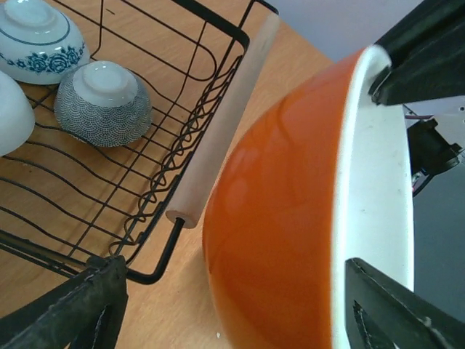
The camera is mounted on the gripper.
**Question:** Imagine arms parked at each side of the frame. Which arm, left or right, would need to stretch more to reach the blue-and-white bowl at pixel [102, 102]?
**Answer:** Right.

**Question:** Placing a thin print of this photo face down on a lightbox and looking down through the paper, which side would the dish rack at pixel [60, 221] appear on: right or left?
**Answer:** Right.

